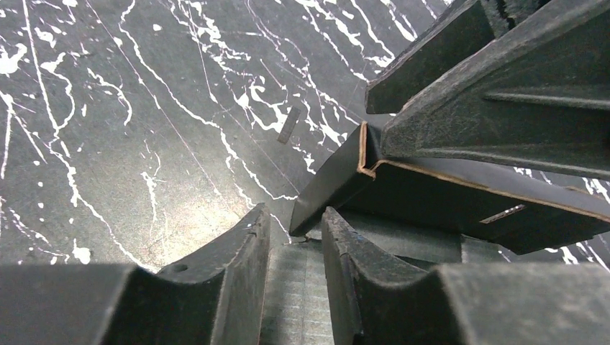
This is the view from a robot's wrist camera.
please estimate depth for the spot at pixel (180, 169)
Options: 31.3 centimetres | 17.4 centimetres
17.4 centimetres
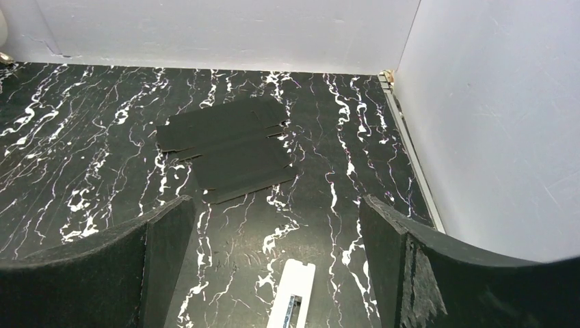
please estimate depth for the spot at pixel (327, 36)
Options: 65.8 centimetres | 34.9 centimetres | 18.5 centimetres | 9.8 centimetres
65.8 centimetres
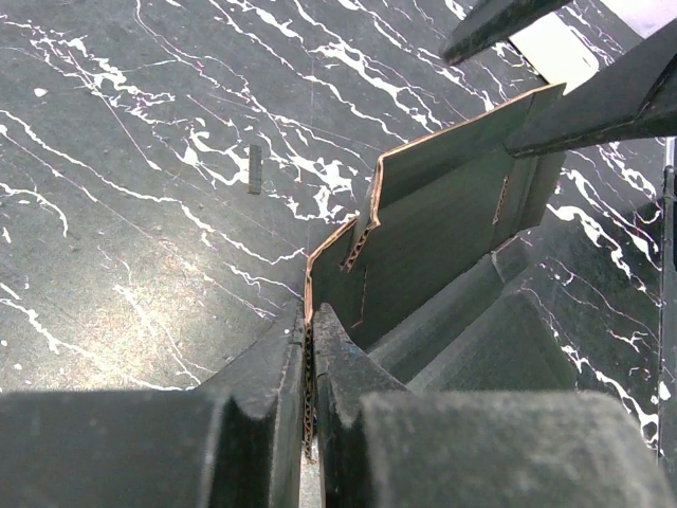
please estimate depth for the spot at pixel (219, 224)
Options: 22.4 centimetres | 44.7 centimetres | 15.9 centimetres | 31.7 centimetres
22.4 centimetres
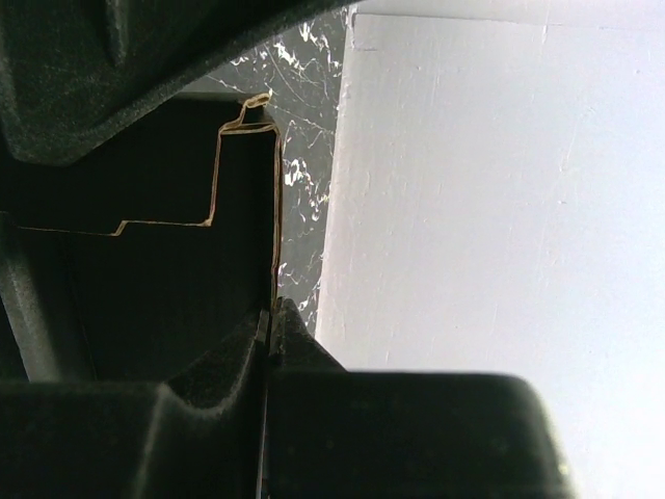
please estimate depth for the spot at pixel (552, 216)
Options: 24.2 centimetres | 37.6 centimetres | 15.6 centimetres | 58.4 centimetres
58.4 centimetres
